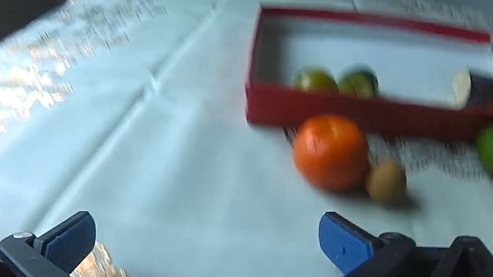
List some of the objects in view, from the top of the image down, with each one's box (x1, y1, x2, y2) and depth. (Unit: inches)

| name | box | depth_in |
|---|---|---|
| green lime | [337, 67, 379, 97] | 9.5 |
| green lime | [293, 68, 337, 91] | 9.2 |

